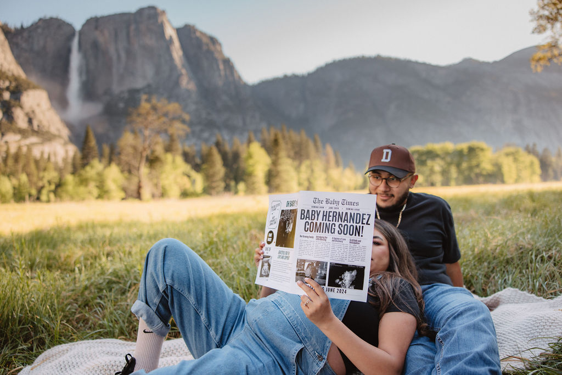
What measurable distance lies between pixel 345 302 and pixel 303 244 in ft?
1.22

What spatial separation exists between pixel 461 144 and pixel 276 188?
70.8 feet

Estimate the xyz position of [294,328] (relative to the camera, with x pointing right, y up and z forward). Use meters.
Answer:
(0.05, -0.57, 1.24)

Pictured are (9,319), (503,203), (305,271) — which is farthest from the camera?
(503,203)

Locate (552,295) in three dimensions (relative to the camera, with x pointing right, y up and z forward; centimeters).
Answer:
(199, -79, 226)

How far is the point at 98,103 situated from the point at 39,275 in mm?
13552

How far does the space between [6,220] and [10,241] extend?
162 centimetres

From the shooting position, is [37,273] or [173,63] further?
[173,63]

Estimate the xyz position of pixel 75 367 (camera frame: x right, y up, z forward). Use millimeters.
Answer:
(-1156, -1010, 1735)

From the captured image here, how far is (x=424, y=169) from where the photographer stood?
29.2 meters

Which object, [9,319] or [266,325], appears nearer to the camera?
[266,325]

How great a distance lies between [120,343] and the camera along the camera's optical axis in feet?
7.06

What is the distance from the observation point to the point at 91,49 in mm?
13414

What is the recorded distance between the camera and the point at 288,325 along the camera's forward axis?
4.07ft

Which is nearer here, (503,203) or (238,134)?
(503,203)

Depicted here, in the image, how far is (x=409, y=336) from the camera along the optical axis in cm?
118

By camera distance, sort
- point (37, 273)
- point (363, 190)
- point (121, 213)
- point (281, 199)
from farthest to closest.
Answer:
point (363, 190), point (121, 213), point (37, 273), point (281, 199)

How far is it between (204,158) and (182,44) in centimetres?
1758

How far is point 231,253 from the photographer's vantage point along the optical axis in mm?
3354

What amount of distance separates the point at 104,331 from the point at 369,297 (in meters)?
2.22

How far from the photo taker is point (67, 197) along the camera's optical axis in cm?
806

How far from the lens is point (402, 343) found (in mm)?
1143

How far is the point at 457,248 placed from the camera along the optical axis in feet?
6.45
